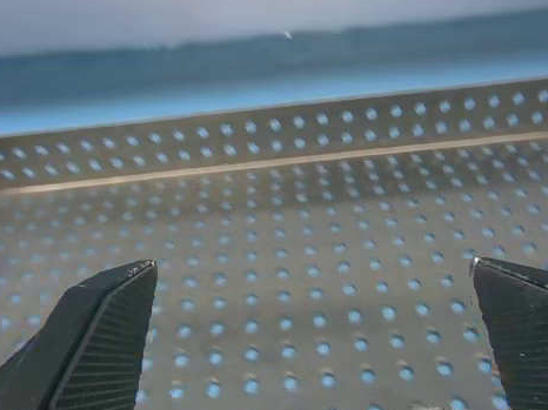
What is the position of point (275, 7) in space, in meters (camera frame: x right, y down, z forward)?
(0.001, -0.192, 0.459)

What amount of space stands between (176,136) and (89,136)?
0.06 meters

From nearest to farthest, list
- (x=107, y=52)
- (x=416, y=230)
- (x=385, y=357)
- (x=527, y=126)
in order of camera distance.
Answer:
(x=385, y=357)
(x=416, y=230)
(x=527, y=126)
(x=107, y=52)

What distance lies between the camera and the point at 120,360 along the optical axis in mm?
79

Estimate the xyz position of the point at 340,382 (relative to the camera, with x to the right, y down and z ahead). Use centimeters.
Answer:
(2.8, 7.5, 19.3)

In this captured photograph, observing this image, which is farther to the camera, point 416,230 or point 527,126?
point 527,126

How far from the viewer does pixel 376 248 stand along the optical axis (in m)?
0.26

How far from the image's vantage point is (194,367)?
204 millimetres

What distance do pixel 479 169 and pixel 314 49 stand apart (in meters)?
0.23

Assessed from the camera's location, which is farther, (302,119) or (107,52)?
(107,52)

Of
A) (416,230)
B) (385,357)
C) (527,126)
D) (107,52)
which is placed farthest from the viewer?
(107,52)

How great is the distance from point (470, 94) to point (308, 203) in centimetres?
12.8

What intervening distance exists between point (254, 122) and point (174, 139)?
54mm

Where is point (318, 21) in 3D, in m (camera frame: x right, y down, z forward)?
(0.043, -0.182, 0.470)

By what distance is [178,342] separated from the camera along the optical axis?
0.707 ft

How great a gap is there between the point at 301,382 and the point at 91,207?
0.621 feet

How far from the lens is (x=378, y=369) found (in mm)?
196

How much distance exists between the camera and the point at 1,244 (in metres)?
0.28

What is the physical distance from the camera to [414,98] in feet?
1.00

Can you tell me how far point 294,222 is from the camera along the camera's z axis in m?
0.28

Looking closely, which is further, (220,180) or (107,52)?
(107,52)

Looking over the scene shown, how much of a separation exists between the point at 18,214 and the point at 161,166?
0.10 metres

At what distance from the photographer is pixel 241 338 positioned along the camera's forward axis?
0.21m
